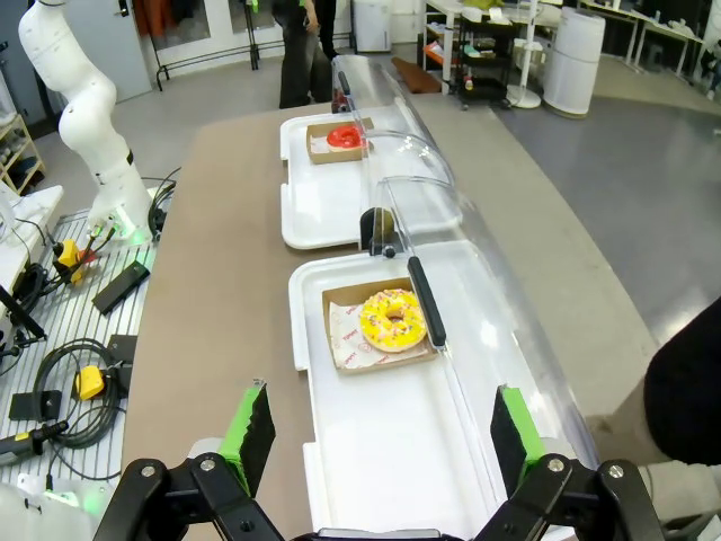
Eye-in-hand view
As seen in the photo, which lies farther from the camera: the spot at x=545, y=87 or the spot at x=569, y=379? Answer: the spot at x=545, y=87
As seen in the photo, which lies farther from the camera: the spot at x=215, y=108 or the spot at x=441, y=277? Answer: the spot at x=215, y=108
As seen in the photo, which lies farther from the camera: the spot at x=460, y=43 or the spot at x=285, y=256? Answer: the spot at x=460, y=43
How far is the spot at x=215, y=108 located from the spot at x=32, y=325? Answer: 292 cm
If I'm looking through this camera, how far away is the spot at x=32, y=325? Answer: 61 cm
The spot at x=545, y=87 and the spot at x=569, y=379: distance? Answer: 251 cm
